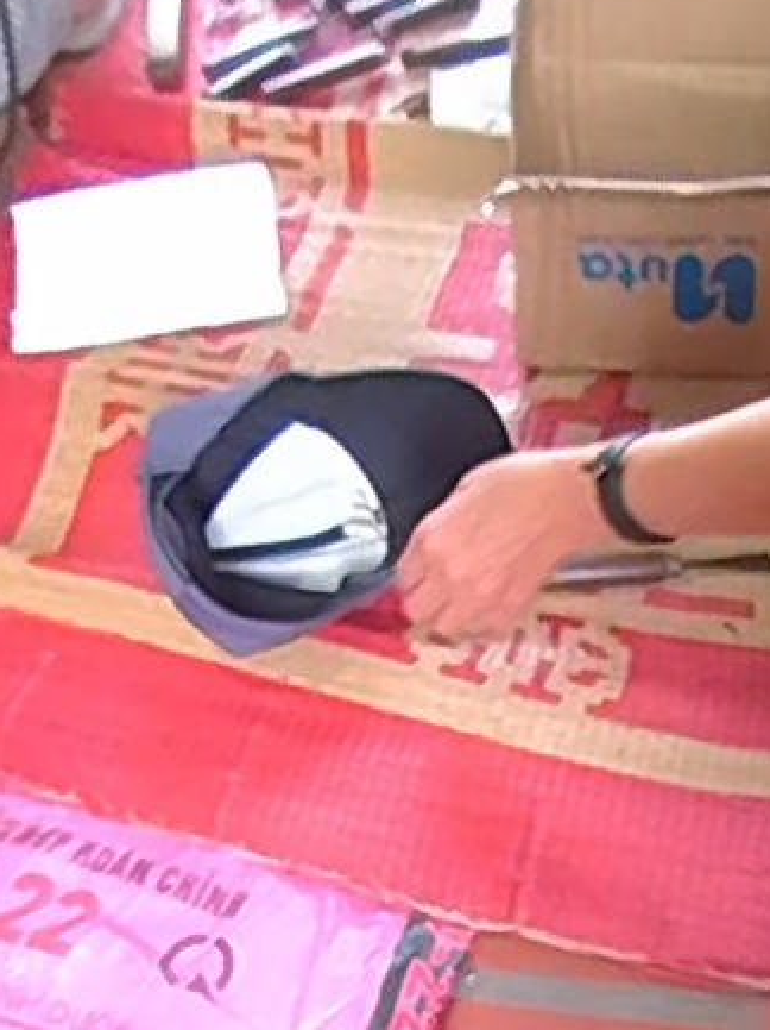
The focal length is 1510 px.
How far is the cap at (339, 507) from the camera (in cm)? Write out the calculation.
Endpoints: (143, 451), (510, 451)
Physical span ≈ 23.2 cm
Span in pixels = 510 - 143 = 367 px
Distance from the camera = focal length · physical span / span in pixels = 1510 · 23.2 / 367 = 95.5 cm
